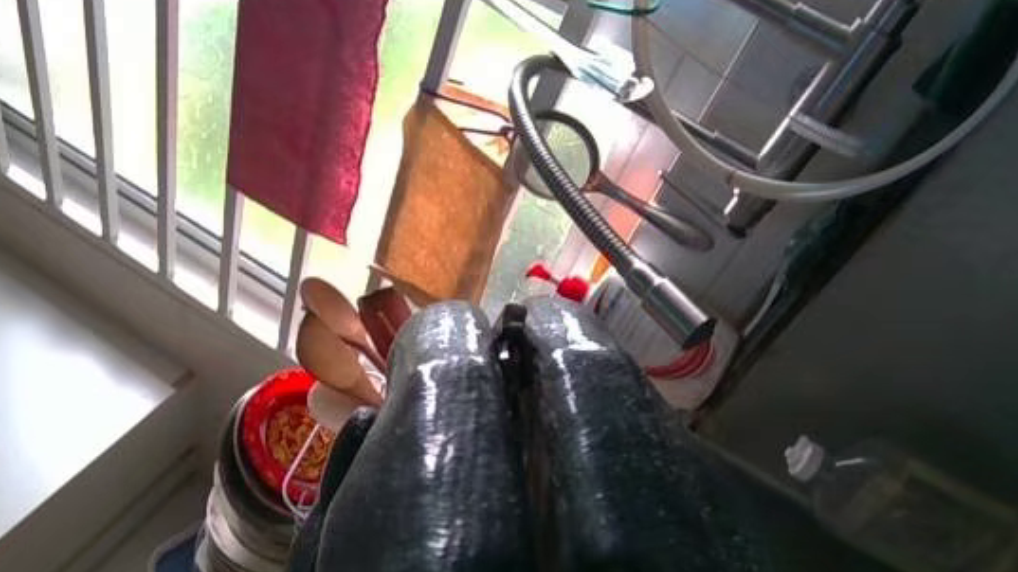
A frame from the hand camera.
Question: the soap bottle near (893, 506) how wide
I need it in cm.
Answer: 7.6 cm

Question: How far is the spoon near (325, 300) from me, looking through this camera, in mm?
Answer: 791 mm

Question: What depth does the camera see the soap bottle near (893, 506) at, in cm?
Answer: 51.1 cm

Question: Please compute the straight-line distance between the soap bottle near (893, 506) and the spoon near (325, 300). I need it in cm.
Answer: 54.7 cm

